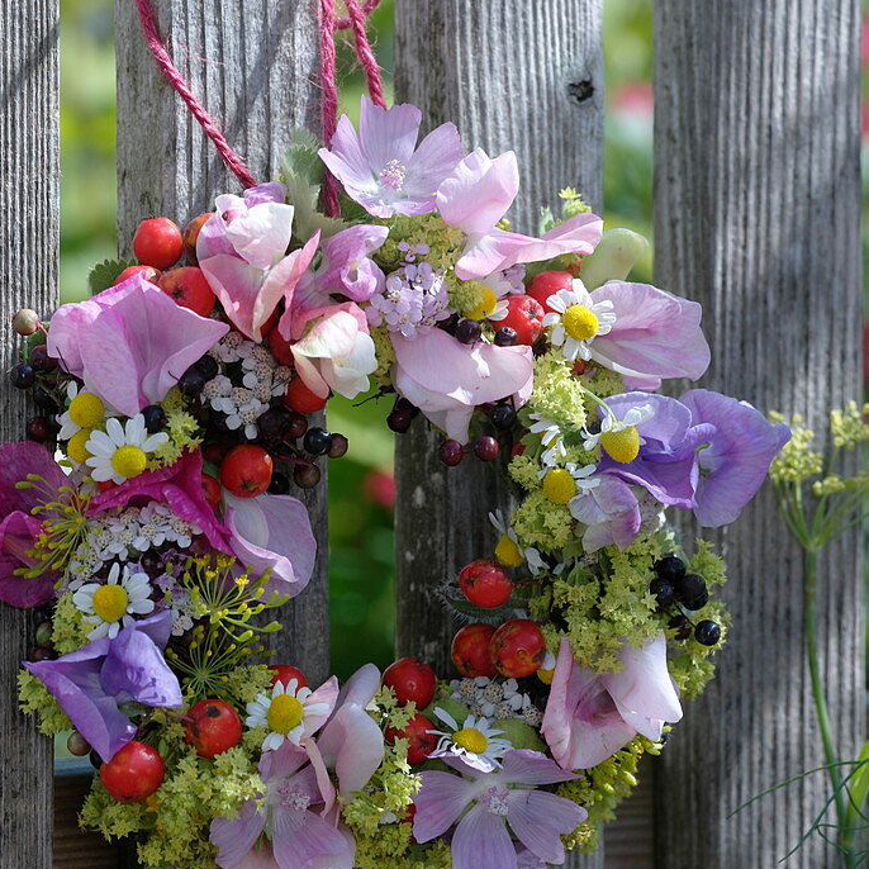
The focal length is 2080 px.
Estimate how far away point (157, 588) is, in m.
0.568
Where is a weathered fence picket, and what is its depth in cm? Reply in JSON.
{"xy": [552, 120], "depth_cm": 64.6}
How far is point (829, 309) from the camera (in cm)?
68.7
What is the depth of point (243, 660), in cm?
59.9
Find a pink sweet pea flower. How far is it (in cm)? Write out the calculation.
Position in the image: (129, 343)
Endpoints: (47, 346), (224, 335)
Span in pixels = sqrt((224 - 47)**2 + (346 - 335)**2) = 177 px
Physical span ~ 4.8 cm
Distance = focal length * physical span / span in pixels = 2080 * 4.8 / 177 = 56.4 cm
